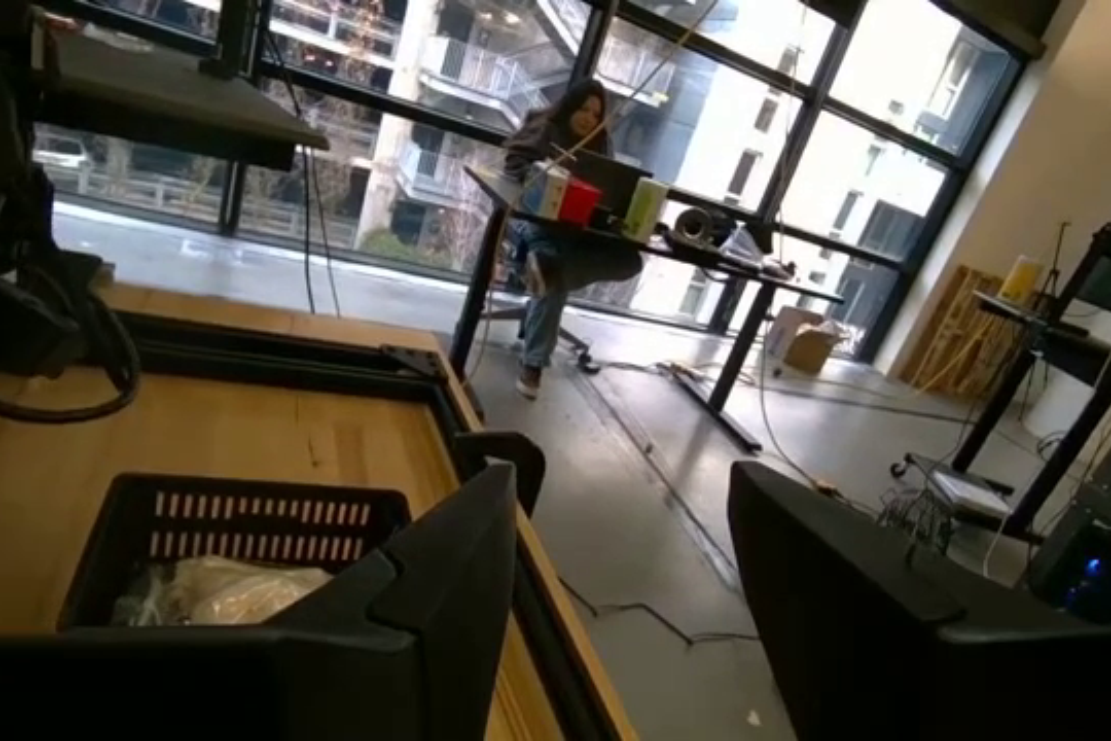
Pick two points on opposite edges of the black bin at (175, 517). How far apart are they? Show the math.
True size ≈ 15.1 cm
Edge pixels: (80, 558), (377, 489)
Size in pixels = √((377 − 80)² + (558 − 489)²) = 305 px
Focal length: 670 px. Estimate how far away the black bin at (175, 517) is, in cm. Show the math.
Depth = focal length × true size / size in pixels = 670 × 15.1 / 305 = 33.2 cm
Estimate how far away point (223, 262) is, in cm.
300.1
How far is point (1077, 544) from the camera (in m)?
2.239
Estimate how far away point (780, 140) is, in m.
4.106
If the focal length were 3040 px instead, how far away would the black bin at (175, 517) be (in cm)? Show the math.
Depth = focal length × true size / size in pixels = 3040 × 15.1 / 305 = 150.5 cm
